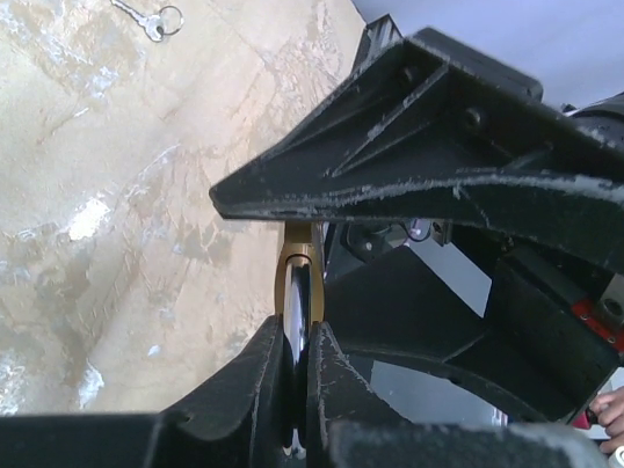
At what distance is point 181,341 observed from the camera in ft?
1.096

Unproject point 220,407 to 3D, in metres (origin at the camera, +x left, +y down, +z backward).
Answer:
(0.015, 0.029, -0.074)

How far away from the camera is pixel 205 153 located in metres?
0.381

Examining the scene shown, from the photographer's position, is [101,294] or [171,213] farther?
[171,213]

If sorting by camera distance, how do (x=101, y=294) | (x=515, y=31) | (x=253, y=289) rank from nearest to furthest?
1. (x=101, y=294)
2. (x=253, y=289)
3. (x=515, y=31)

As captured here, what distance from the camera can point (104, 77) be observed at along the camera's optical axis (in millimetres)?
321

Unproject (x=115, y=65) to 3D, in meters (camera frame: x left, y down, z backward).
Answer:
(0.140, -0.120, -0.328)

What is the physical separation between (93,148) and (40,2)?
95mm

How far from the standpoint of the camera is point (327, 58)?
0.551m

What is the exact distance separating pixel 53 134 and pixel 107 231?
0.067m

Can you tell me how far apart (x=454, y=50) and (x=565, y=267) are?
0.081 metres

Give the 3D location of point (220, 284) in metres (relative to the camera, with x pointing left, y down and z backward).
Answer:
(0.074, 0.041, -0.371)

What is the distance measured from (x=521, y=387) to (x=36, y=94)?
310 mm

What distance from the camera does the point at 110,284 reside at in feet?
0.984

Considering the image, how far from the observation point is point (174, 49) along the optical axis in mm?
371

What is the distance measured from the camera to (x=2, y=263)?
0.254m

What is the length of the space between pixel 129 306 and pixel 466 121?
25.7 centimetres

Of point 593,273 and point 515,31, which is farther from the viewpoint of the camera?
point 515,31

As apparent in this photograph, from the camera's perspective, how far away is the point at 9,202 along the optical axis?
26.2cm

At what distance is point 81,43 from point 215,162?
0.126 metres

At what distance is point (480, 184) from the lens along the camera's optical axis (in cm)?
10.7

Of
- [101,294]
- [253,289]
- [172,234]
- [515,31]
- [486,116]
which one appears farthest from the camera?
[515,31]

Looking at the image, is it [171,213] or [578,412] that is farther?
[171,213]
